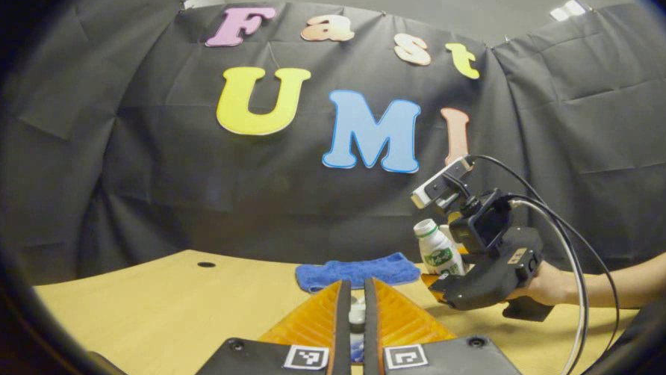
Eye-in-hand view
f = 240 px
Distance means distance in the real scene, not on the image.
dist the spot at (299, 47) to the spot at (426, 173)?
82.0 centimeters
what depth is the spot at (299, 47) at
88.3 centimeters
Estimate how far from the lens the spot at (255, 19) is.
86.4 centimeters
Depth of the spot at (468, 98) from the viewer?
95.6 centimeters
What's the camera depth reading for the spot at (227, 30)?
83.0 centimeters
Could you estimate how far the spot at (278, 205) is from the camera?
80.1 centimeters
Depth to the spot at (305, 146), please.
81.8 centimeters
